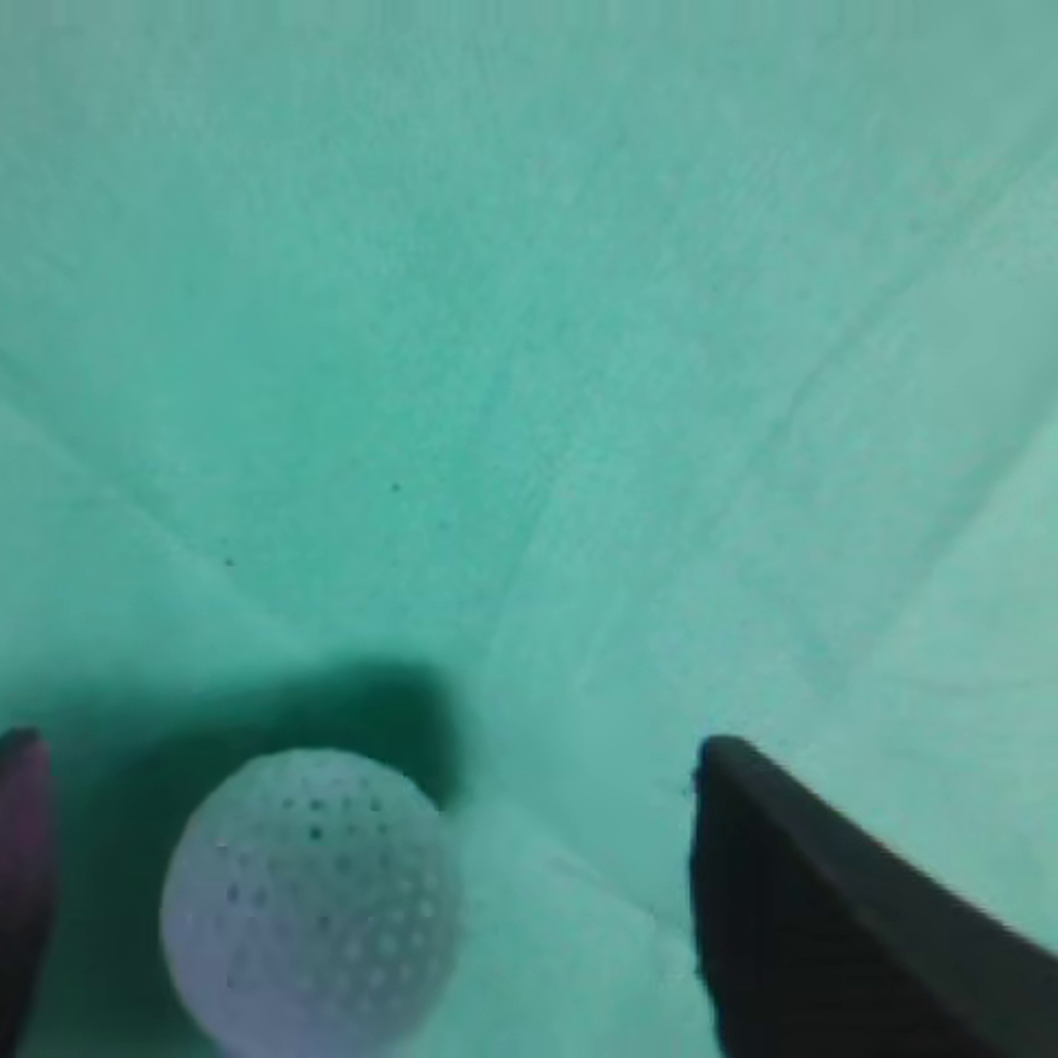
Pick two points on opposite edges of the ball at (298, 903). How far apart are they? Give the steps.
Real span ≈ 4.2 cm
Edge pixels: (162, 903), (461, 903)
Span in pixels = 461 - 162 = 299 px
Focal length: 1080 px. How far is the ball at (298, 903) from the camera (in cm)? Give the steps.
Distance = focal length · real span / span in pixels = 1080 · 4.2 / 299 = 15.2 cm
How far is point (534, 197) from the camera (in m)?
0.173
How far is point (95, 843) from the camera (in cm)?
17.7
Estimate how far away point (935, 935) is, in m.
0.078
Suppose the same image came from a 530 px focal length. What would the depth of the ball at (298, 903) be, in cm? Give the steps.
Distance = focal length · real span / span in pixels = 530 · 4.2 / 299 = 7.4 cm
